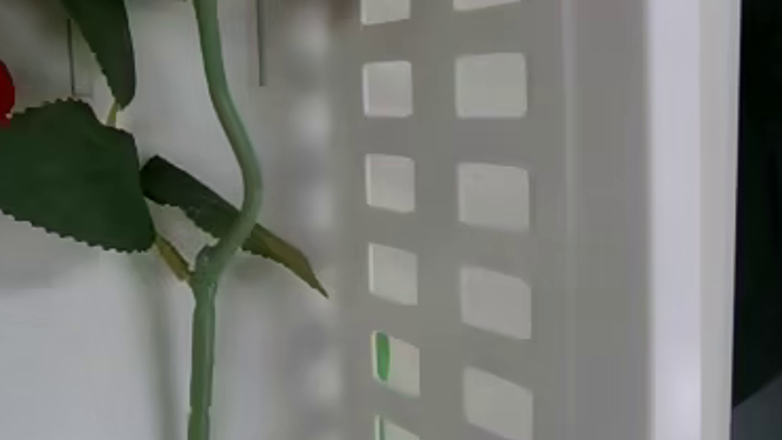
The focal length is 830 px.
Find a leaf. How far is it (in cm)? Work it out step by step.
Location: (64, 169)
Opposite edges: (36, 227), (84, 103)
Apparent size = √((84 - 36)² + (227 - 103)²) = 133 px
Physical size ≈ 2.8 cm
Distance = focal length · physical size / apparent size = 830 · 2.8 / 133 = 17.5 cm
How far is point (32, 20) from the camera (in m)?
0.202
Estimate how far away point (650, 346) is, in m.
0.158
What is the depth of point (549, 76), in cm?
17.3
